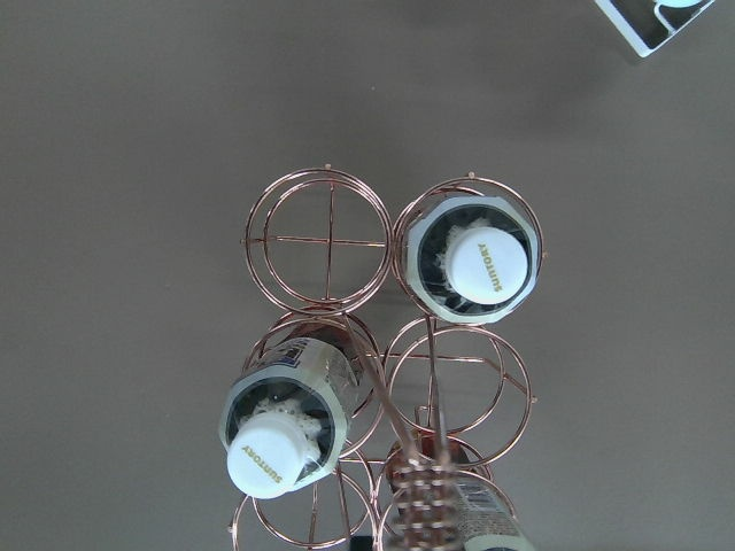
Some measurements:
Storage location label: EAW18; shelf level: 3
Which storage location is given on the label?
EAW18

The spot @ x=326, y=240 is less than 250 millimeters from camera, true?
No

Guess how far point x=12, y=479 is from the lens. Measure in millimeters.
475

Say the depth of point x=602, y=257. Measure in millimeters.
461

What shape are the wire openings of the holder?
Round, like rings

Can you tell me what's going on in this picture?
Seen from above, a copper-coloured wire holder with round slots stands on a plain grey surface, with some slots holding bottles and others empty.

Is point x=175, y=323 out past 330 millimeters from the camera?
Yes

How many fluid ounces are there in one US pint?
16 fluid ounces

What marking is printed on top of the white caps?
The word SUNTORY

